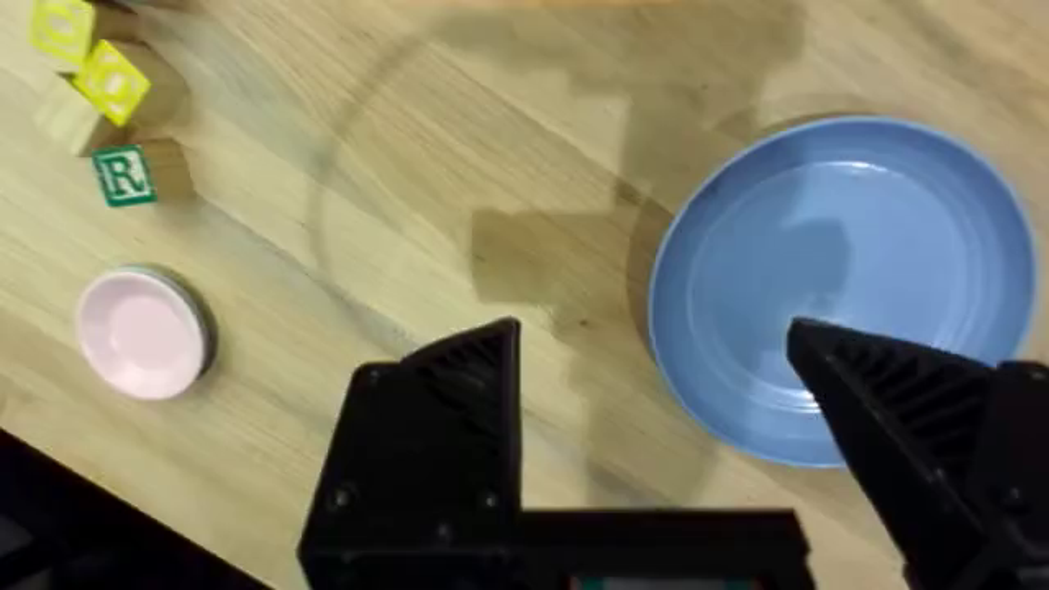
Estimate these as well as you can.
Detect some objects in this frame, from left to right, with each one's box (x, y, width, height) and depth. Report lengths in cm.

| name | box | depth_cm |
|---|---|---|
| wooden alphabet block | [34, 75, 91, 81] | 29.8 |
| wooden alphabet block | [74, 41, 111, 85] | 29.0 |
| pink bowl | [75, 267, 133, 133] | 35.4 |
| wooden alphabet block | [92, 139, 101, 69] | 30.7 |
| blue plate | [649, 116, 387, 351] | 29.6 |

